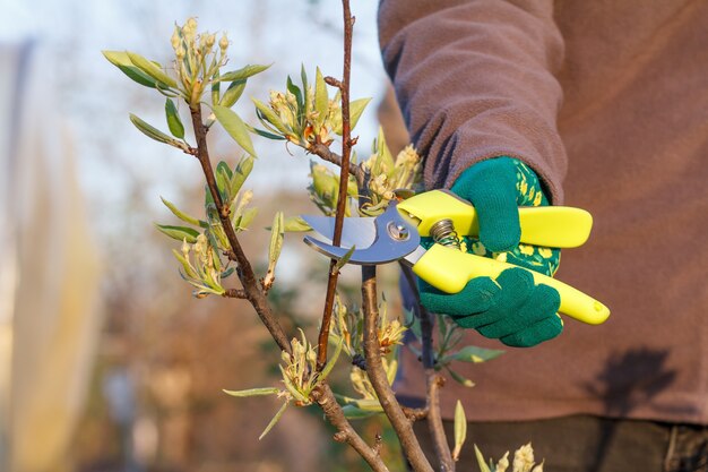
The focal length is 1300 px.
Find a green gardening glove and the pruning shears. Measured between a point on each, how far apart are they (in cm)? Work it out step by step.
Green gardening glove: pixel (501, 241), depth ≈ 80.8 cm
Pruning shears: pixel (447, 251), depth ≈ 82.3 cm
Gap in the image plane ≈ 3.3 cm
Depth gap = 82.3 - 80.8 = 1.5 cm
Total distance = √(gap in the image plane² + depth gap²) = √(3.3² + 1.5²) = 3.6 cm
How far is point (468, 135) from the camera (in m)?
0.888
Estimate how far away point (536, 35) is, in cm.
101.5
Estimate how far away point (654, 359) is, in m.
1.005
